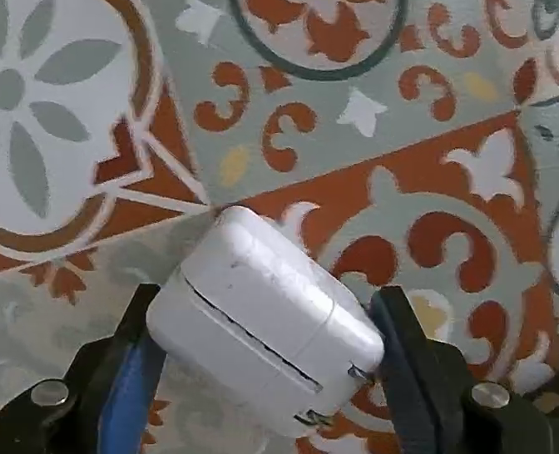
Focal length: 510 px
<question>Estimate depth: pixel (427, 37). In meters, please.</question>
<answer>0.135 meters.</answer>
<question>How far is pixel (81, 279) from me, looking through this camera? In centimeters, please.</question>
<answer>13.7 centimeters.</answer>
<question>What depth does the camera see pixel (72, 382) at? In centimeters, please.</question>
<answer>8.4 centimeters.</answer>
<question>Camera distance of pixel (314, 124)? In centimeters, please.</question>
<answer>13.6 centimeters.</answer>
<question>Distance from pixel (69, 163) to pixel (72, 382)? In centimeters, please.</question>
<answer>6.9 centimeters.</answer>
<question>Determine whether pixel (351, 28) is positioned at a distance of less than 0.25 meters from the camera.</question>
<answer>Yes.</answer>
